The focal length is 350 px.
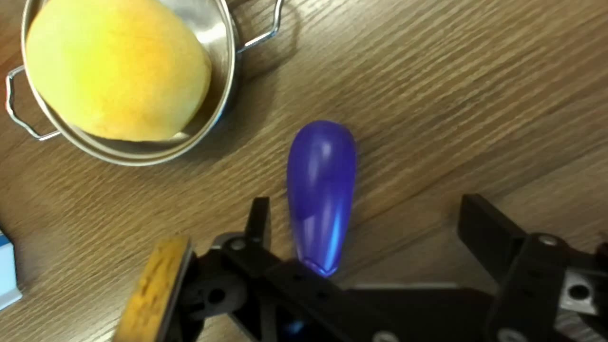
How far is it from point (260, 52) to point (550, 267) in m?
0.148

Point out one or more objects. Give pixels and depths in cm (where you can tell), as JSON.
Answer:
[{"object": "carton", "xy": [7, 275]}, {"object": "yellow-orange ball", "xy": [119, 71], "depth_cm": 12.8}, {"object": "metal pot", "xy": [226, 92], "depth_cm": 15.2}, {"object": "purple eggplant", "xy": [323, 189], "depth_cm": 15.6}]

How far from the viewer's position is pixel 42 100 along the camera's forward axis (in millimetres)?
161

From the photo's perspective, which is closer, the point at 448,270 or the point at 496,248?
the point at 496,248

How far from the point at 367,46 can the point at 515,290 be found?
12.3 cm

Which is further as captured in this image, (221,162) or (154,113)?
(221,162)

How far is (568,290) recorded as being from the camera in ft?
0.375

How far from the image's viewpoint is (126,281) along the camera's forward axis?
211mm

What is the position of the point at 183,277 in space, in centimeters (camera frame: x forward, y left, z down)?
(10.1, 3.5, 3.0)

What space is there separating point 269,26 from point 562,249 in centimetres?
15.1

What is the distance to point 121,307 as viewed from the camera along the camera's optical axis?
0.703 ft

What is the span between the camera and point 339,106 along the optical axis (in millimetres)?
175

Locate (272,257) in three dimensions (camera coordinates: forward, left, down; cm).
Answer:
(10.6, 1.0, 2.6)

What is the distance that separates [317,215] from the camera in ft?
0.519

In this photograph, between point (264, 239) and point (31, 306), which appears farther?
point (31, 306)

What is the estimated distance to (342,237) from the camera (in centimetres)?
16.5

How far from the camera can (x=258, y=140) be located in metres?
0.184

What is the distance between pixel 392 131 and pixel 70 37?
138 mm
